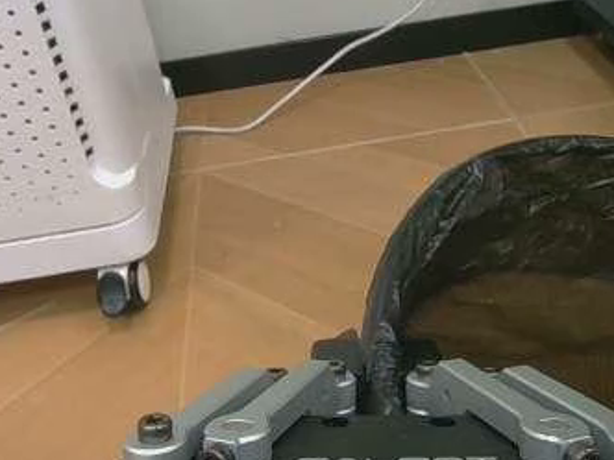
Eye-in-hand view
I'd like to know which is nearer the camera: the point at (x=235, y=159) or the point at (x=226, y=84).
point at (x=235, y=159)
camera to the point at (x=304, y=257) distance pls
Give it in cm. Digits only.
74.3
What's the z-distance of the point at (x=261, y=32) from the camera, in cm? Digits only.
106.8
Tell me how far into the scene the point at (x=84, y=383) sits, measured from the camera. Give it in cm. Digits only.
64.1
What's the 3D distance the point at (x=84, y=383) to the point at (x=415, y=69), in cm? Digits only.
67.2
